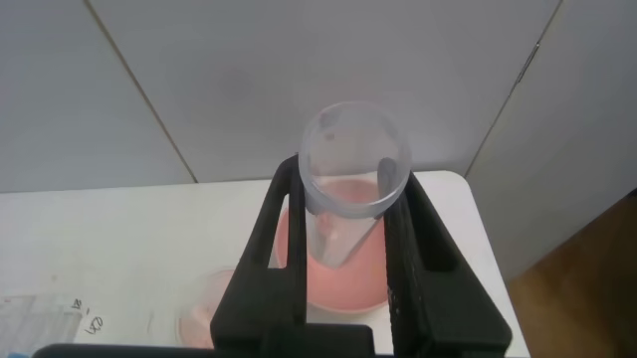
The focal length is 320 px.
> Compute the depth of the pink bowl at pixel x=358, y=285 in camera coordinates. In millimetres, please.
363
